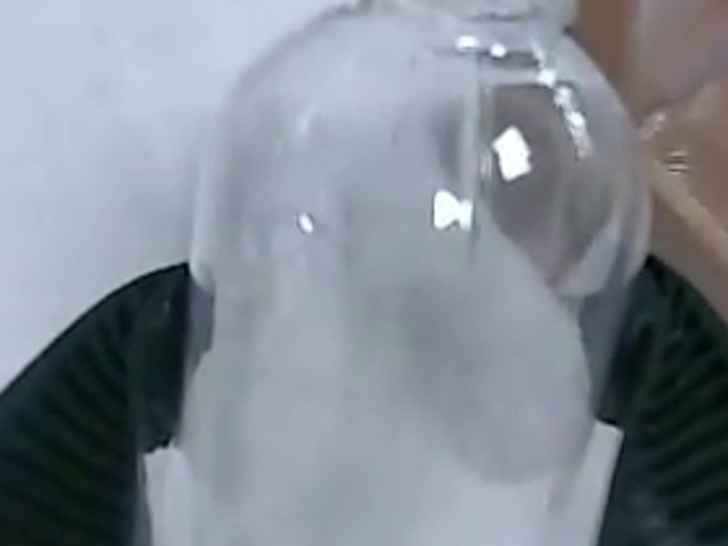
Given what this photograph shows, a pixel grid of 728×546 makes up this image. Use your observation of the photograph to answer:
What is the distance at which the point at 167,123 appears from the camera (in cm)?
26.9

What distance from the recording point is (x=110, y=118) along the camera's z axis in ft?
0.886

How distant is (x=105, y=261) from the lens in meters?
0.245

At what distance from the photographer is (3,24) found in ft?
0.953

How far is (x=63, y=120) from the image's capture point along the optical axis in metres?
0.270

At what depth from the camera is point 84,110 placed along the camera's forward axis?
0.892 feet
